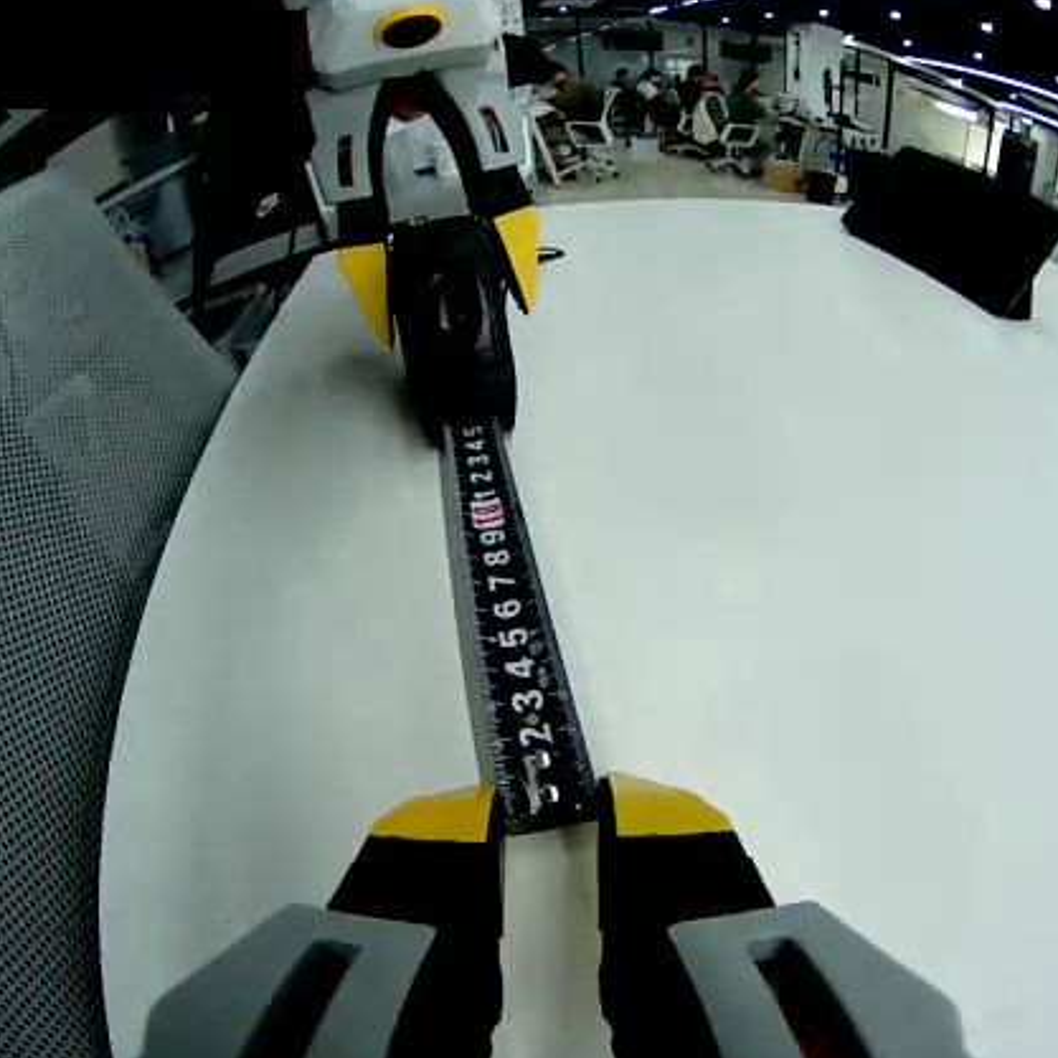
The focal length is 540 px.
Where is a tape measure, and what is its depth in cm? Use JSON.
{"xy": [534, 752], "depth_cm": 12.0}
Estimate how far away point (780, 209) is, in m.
0.51
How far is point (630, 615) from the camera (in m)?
0.16
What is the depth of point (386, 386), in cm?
26.9
